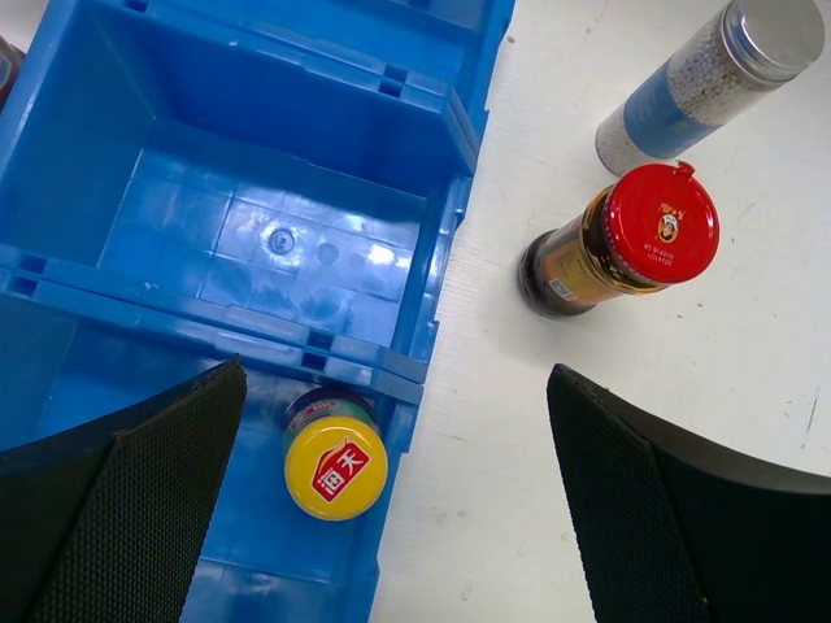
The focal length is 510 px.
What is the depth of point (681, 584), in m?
0.07
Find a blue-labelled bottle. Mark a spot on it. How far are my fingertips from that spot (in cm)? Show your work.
Where the fingertips would meet: at (394, 375), depth: about 14.9 cm
Blue-labelled bottle: at (757, 44), depth: about 27.8 cm
Forward = object depth - fingertip depth = 27.8 - 14.9 = 12.9 cm
Right of the fingertips: about 19.5 cm
Down from the fingertips: about -16.8 cm
Straight-line distance = sqrt(forward^2 + right^2 + down^2) = sqrt(12.9^2 + 19.5^2 + (-16.8)^2) = 28.8 cm
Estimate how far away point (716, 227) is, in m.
0.27
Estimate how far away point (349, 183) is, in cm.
37.5
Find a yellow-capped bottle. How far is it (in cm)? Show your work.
Position in the image: (335, 454)
Edge pixels: (285, 454), (384, 452)
Span in the image = sqrt((384 - 285)^2 + (454 - 452)^2) = 99 px
True span: about 3.2 cm
Distance = focal length * true span / span in the image = 510 * 3.2 / 99 = 16.5 cm
